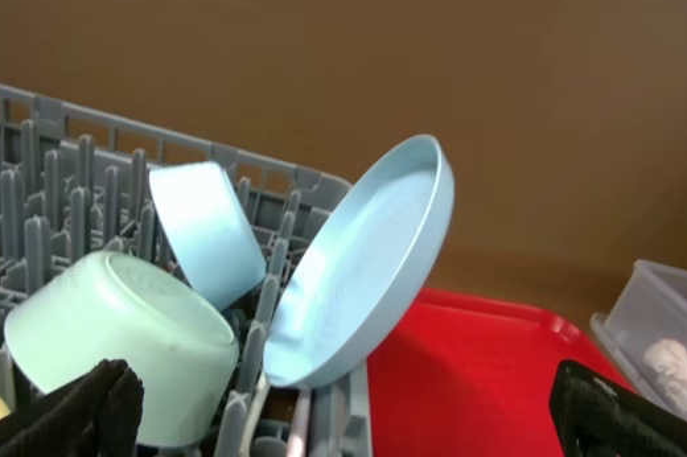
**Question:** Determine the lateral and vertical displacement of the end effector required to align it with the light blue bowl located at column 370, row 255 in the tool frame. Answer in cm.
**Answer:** Right 1.7 centimetres / down 7.9 centimetres

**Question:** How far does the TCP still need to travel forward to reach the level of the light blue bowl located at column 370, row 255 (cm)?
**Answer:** 19.9 centimetres

